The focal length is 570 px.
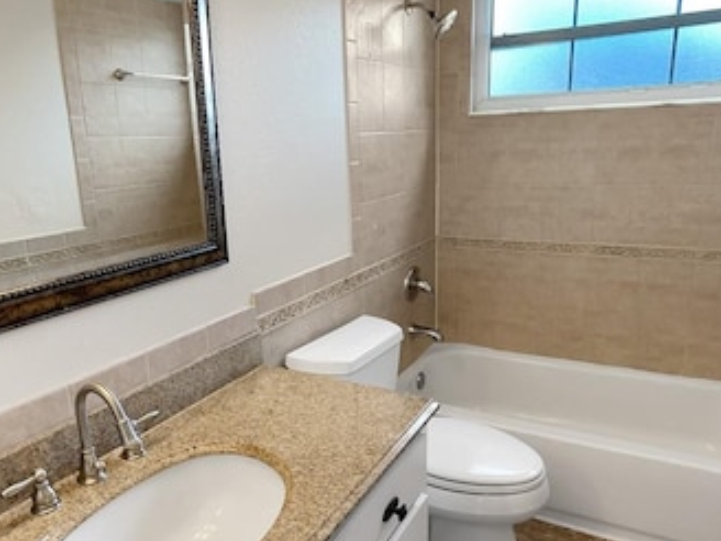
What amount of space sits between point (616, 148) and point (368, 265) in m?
1.13

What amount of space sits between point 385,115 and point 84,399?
1.56 m

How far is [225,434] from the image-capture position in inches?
46.7

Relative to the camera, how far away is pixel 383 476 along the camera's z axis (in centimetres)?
111

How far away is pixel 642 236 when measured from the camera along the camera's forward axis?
2.41 m

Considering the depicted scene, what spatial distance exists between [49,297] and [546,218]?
2.09 meters

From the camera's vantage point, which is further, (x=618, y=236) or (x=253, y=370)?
(x=618, y=236)

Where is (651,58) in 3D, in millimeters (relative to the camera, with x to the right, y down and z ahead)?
(1135, -827, 2349)

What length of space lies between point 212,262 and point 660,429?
2.10m

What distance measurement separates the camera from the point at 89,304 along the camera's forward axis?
109cm

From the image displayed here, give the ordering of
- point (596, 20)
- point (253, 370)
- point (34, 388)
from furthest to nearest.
point (596, 20)
point (253, 370)
point (34, 388)

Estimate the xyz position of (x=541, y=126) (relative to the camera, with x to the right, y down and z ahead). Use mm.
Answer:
(753, -600, 2479)

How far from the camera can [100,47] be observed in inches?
44.0

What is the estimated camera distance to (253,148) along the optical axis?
4.91 feet

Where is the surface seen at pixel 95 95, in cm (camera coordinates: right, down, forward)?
(-53, -34, 112)

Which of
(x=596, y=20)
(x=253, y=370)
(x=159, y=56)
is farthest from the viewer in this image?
(x=596, y=20)

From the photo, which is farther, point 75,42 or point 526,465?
point 526,465

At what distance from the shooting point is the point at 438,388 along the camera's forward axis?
2749 mm

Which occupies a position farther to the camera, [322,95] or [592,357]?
[592,357]

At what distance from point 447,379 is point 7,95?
2229mm

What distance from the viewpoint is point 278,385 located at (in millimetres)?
1430

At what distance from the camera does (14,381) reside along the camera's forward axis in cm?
96

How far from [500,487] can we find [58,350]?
123cm
